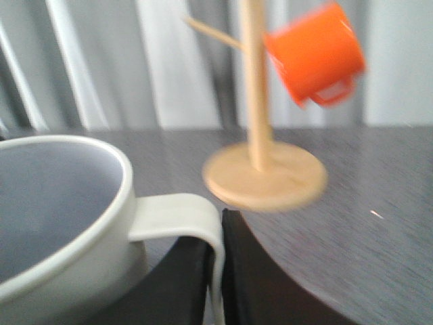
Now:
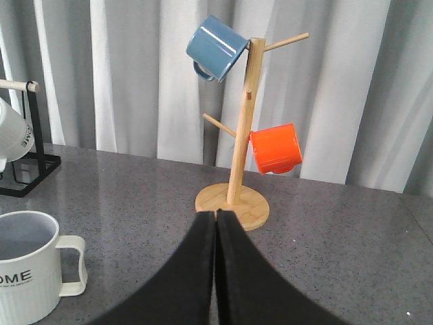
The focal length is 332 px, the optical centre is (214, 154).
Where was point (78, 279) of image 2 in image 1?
out of view
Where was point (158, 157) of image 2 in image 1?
[163, 128]
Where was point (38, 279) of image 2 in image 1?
out of view
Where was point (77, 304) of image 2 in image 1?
out of view
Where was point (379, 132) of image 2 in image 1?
out of view
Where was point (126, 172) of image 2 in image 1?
hidden
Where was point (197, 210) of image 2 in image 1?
[207, 184]
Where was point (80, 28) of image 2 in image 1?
out of view
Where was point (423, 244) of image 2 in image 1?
out of view
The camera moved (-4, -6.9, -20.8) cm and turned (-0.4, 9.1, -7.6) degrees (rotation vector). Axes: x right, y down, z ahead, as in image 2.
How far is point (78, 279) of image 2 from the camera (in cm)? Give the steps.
Same point in image 1: out of view, so can't triangulate
Estimated depth ≈ 42.0 cm
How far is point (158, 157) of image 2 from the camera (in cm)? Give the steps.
Same point in image 1: (163, 128)
Lens distortion: small
With the camera's turn undone = (163, 128) rotated by (0.4, -9.1, 7.6) degrees = (112, 114)
Parallax in x = 112 - 158 = -46 px
Pixels from centre = 112 - 214 = -102 px
Depth = (focal length · move right - pixels from centre · move ahead) / parallax = (332 · (-4) - (-102) · (-20.8)) / (-46) = (-1328 - 2121.6) / (-46) = -3449.6 / (-46) = 75.0 cm
